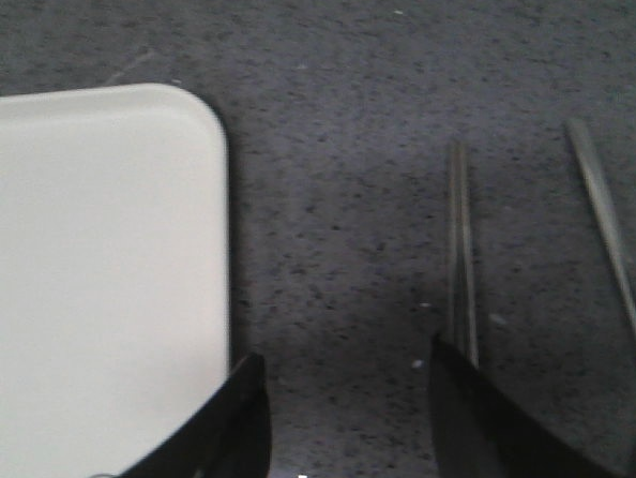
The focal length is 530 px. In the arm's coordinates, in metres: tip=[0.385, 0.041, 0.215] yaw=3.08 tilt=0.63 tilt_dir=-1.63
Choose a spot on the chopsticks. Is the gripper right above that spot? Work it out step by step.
Chopsticks: pixel (466, 244)
Where the gripper would land: (354, 390)
Offset right in the image: about 0.049 m
Offset up in the image: about 0.059 m
Image right, in the arm's axes = (cos(yaw), sin(yaw)) = (cos(3.08), sin(3.08)) = (-0.998, 0.062)
Image up, in the arm's axes = (-sin(yaw), cos(yaw)) = (-0.062, -0.998)
Move = offset right * image right + offset up * image up = 0.049 * (-0.998, 0.062) + 0.059 * (-0.062, -0.998) = (-0.053, -0.056) m
Target = tip + move = (0.385, 0.041) + (-0.053, -0.056) = (0.332, -0.015) m
Distance to move = sqrt((-0.053)^2 + (-0.056)^2) = 0.077 m
Lined up (within 0.02 m)? 0.077 >= 0.02, so no
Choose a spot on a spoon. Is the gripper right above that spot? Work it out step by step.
Spoon: pixel (611, 235)
Where the gripper would land: (354, 390)
Offset right in the image: about 0.111 m
Offset up in the image: about 0.062 m
Image right, in the arm's axes = (cos(yaw), sin(yaw)) = (cos(3.08), sin(3.08)) = (-0.998, 0.062)
Image up, in the arm's axes = (-sin(yaw), cos(yaw)) = (-0.062, -0.998)
Move = offset right * image right + offset up * image up = 0.111 * (-0.998, 0.062) + 0.062 * (-0.062, -0.998) = (-0.115, -0.055) m
Target = tip + move = (0.385, 0.041) + (-0.115, -0.055) = (0.270, -0.014) m
Distance to move = sqrt((-0.115)^2 + (-0.055)^2) = 0.127 m
Lined up (within 0.02 m)? 0.127 >= 0.02, so no
